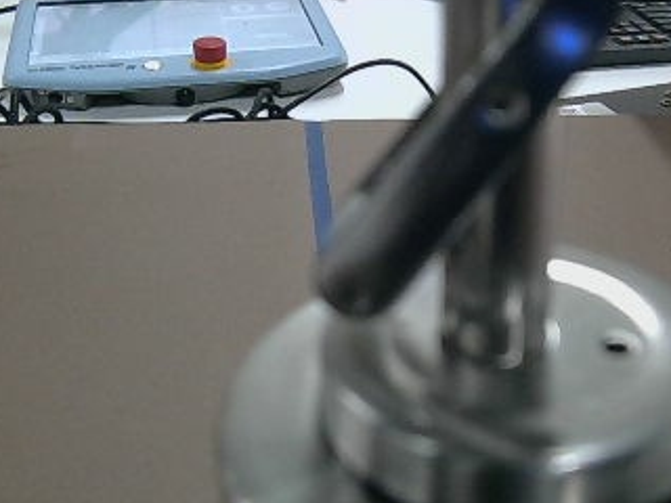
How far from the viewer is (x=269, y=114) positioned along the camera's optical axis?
82.7 centimetres

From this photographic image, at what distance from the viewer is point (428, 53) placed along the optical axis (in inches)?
38.11

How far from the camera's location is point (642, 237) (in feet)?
1.606

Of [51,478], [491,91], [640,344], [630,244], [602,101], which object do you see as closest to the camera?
[491,91]

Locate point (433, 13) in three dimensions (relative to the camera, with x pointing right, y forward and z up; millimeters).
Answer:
(109, 1073, 266)

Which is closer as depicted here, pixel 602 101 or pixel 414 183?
pixel 414 183

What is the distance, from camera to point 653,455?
0.144 m

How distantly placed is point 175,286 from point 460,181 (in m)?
0.322

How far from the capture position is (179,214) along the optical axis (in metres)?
0.501

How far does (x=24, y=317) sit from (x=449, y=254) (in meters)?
0.314

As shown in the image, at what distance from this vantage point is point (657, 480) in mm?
144

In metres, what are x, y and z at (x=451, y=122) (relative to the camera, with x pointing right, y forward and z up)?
(0.017, 0.139, 0.019)

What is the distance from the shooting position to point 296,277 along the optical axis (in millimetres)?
454

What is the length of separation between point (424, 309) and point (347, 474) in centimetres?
3.2

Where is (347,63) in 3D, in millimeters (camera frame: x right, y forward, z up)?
(11, 937, 182)

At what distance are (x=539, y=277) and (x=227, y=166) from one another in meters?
0.404

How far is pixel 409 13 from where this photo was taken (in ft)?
3.517

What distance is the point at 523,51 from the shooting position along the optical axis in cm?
13.4

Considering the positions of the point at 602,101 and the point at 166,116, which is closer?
the point at 602,101

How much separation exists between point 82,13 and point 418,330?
2.903 feet

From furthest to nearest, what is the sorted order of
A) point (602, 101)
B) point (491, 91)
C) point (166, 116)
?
point (166, 116), point (602, 101), point (491, 91)
